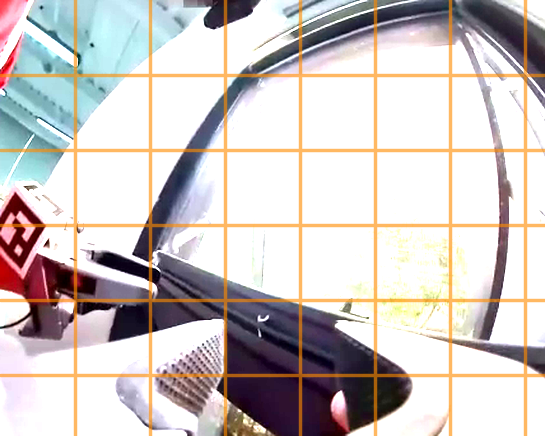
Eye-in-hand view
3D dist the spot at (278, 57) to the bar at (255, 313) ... 76.4 cm
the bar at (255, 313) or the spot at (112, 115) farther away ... The spot at (112, 115)
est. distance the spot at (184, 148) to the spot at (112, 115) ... 19.7 cm
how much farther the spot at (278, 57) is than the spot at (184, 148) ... 8.2 cm
